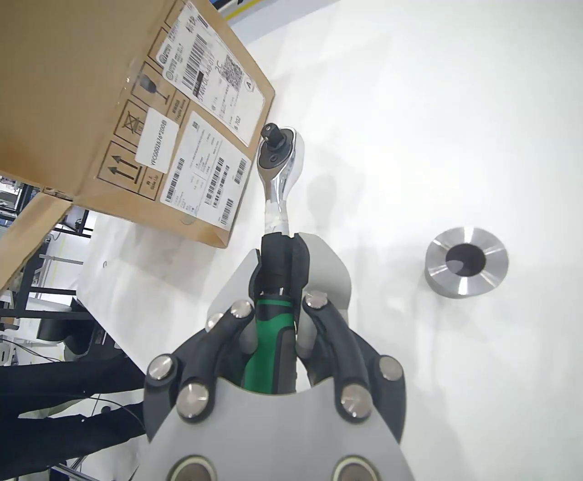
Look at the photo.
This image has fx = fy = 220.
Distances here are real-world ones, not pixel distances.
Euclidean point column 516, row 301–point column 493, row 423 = 79 mm.
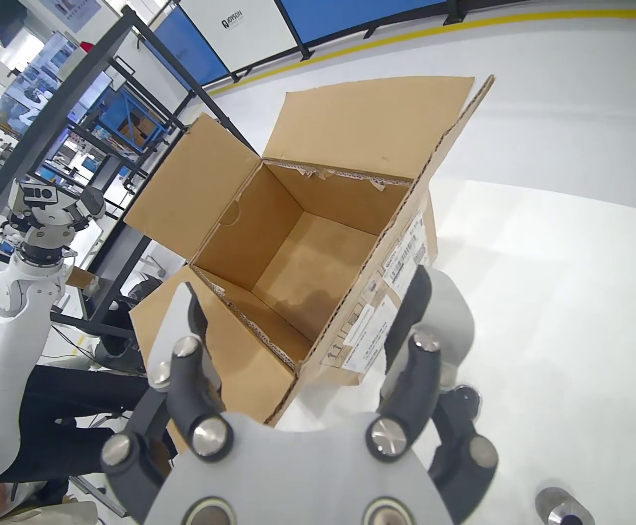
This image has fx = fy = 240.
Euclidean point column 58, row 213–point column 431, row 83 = 598 mm.
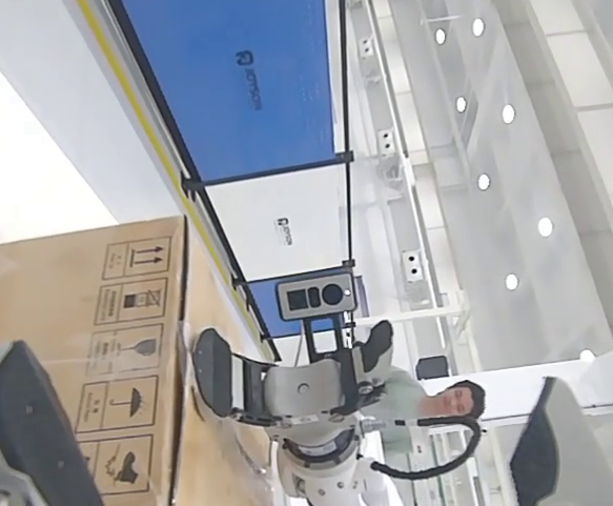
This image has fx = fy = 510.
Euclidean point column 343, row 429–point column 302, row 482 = 93 mm.
